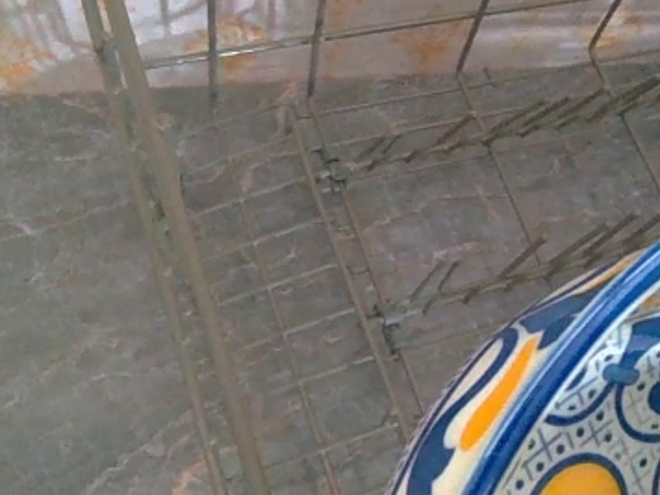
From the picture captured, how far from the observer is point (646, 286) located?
0.224 ft

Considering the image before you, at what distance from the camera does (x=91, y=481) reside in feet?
1.333

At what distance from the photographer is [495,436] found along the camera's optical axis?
64mm

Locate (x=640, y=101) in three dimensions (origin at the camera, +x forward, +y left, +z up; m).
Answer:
(0.568, -0.248, 0.117)

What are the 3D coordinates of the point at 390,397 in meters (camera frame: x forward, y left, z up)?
(0.441, -0.037, -0.092)

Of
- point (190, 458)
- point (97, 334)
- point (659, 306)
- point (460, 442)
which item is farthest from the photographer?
point (97, 334)

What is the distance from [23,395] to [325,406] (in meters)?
0.172

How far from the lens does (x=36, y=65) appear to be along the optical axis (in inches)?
19.51

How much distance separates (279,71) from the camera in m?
0.534

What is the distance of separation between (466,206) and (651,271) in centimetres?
44.7

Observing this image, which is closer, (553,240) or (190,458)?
(190,458)

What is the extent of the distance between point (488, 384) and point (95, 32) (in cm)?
45.6

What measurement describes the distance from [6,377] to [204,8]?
0.832 ft

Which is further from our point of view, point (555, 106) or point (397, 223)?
point (555, 106)

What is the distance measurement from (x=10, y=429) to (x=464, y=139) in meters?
0.348

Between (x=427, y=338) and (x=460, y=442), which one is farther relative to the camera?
(x=427, y=338)

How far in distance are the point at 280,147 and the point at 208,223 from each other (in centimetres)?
7.7

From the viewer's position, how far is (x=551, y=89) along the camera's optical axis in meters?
0.566

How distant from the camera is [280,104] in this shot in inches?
20.73

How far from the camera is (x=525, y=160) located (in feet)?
1.753

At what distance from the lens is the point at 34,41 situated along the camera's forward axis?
478 mm

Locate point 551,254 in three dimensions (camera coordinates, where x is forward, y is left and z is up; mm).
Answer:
(500, -156, -5)

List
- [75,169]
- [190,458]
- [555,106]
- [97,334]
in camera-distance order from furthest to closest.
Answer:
[555,106] > [75,169] > [97,334] > [190,458]
